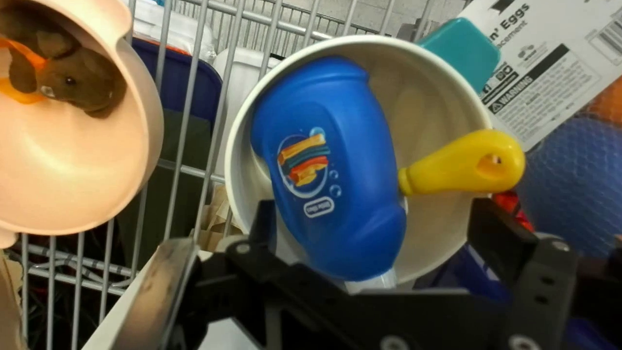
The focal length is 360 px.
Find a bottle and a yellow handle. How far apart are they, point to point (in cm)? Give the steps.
Bottle: at (340, 160), depth: about 15.7 cm
Yellow handle: at (461, 166), depth: about 15.3 cm
Gap across the image: about 5.2 cm
Depth gap = 15.7 - 15.3 = 0.4 cm
Straight-line distance = sqrt(gap across the image^2 + depth gap^2) = sqrt(5.2^2 + 0.4^2) = 5.2 cm
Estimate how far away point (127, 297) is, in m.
0.202
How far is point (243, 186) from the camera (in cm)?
19.0
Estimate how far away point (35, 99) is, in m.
0.202
